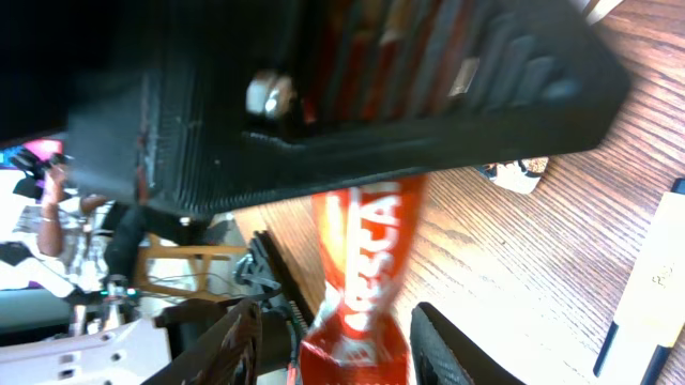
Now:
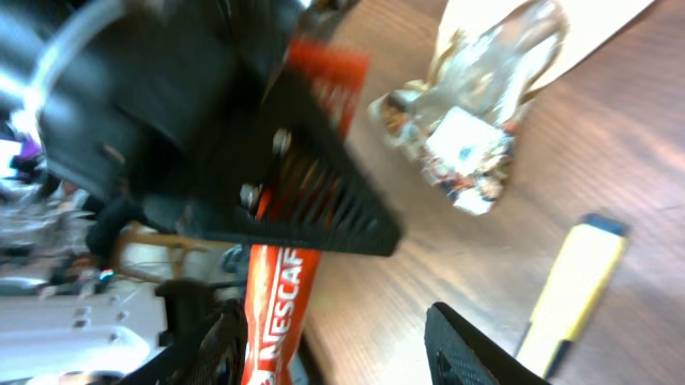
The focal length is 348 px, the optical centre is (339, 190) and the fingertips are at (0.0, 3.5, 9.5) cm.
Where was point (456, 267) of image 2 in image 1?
[501, 260]
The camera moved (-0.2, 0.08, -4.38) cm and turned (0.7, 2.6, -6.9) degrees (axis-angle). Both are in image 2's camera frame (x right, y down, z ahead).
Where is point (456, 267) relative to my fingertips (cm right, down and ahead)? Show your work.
Same point in image 1: (501, 260)
Lens distortion: small
Without the rotation = (501, 260) rotated by (-0.7, -2.6, 6.9) degrees = (473, 281)
Disparity in x = 473 - 456 = 17 px
Pixels from centre = 473 - 339 = 134 px
Depth = (focal length * move right - pixels from centre * move ahead) / disparity = (348 * (-0.2) - 134 * (-4.38)) / 17 = (-69.6 - (-586.92)) / 17 = 517.32 / 17 = 30.4 cm
Right of the camera = (x - centre x) * depth / focal length = (456 - 339) * 30.4 / 348 = 10.2 cm
Down from the camera = (y - centre y) * depth / focal length = (267 - 190) * 30.4 / 348 = 6.7 cm
Offset = (right, down, depth) - fingertips = (10.2, 6.7, 30.4) - (0.0, 3.5, 9.5) = (10.2, 3.2, 20.9) cm
Between the fingers? no
